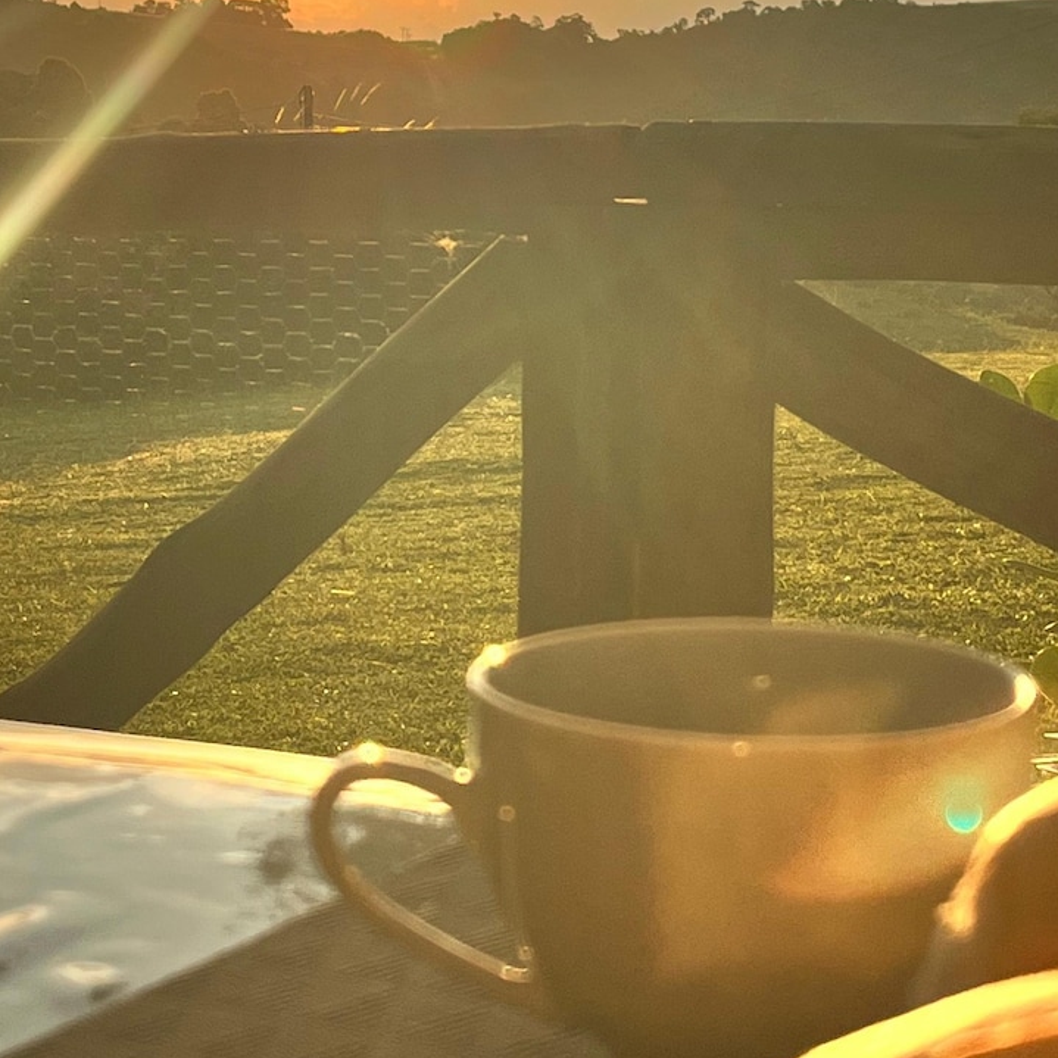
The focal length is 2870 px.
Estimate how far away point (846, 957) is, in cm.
40.5
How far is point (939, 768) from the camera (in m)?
0.402
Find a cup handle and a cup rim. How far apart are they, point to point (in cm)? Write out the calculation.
Cup handle: at (389, 905), depth ≈ 42.4 cm
Cup rim: at (748, 739), depth ≈ 40.0 cm
Gap in the image plane ≈ 5.9 cm
Depth gap = 42.4 - 40.0 = 2.4 cm
Distance = sqrt(gap in the image plane^2 + depth gap^2) = sqrt(5.9^2 + 2.4^2) = 6.4 cm
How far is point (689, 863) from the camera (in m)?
0.403
